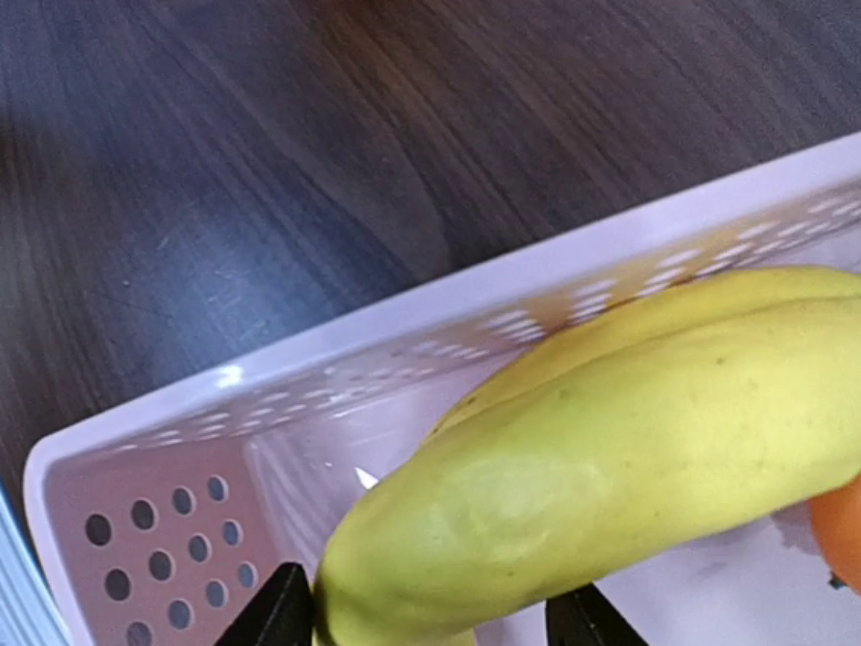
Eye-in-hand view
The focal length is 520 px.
[request] The basket located at <166, 503> stays put; if you carried the banana located at <686, 427> there, would you move it right or left across the image? Answer in JSON.
[reply] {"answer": "left"}
[request] Along the camera's depth axis, is the basket located at <166, 503> closer or farther than the banana located at <686, 427>? Answer in JSON.
[reply] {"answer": "farther"}
